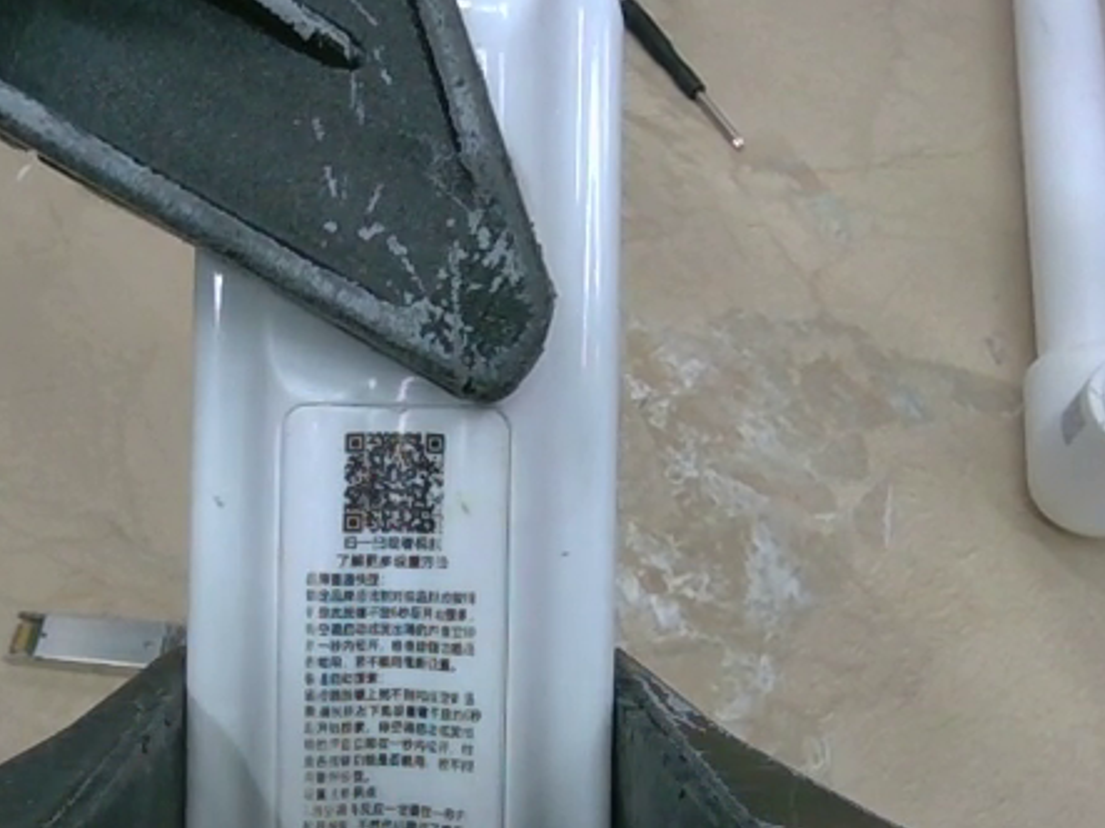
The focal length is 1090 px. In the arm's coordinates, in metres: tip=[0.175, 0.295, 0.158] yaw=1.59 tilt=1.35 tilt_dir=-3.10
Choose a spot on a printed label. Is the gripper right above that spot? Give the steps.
Printed label: pixel (397, 644)
Going straight down, the gripper lands at: (403, 675)
Error right in the image ≈ 0.004 m
Error up in the image ≈ -0.009 m (measured parallel to the ground, though from here the point appears above the landing spot)
Image right, in the arm's axes = (cos(yaw), sin(yaw)) = (cos(1.59), sin(1.59)) = (-0.019, 1.000)
Image up, in the arm's axes = (-sin(yaw), cos(yaw)) = (-1.000, -0.019)
Move = error right · image right + error up · image up = 0.004 · (-0.019, 1.000) + (-0.009) · (-1.000, -0.019) = (0.009, 0.004) m
New position = tip + move = (0.175, 0.295) + (0.009, 0.004) = (0.184, 0.299) m
Length of the move = √(0.009² + 0.004²) = 0.010 m
Lined up (within 0.02 m)? 0.010 < 0.02, so yes
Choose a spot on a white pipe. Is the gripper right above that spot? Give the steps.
White pipe: pixel (1068, 145)
Going straight down, the gripper lands at: (403, 675)
Error right in the image ≈ 0.189 m
Error up in the image ≈ 0.201 m
Image right, in the arm's axes = (cos(yaw), sin(yaw)) = (cos(1.59), sin(1.59)) = (-0.019, 1.000)
Image up, in the arm's axes = (-sin(yaw), cos(yaw)) = (-1.000, -0.019)
Move = error right · image right + error up · image up = 0.189 · (-0.019, 1.000) + 0.201 · (-1.000, -0.019) = (-0.205, 0.185) m
New position = tip + move = (0.175, 0.295) + (-0.205, 0.185) = (-0.030, 0.480) m
Length of the move = √((-0.205)² + 0.185²) = 0.276 m
Lined up (within 0.02 m)? 0.276 ≥ 0.02, so no
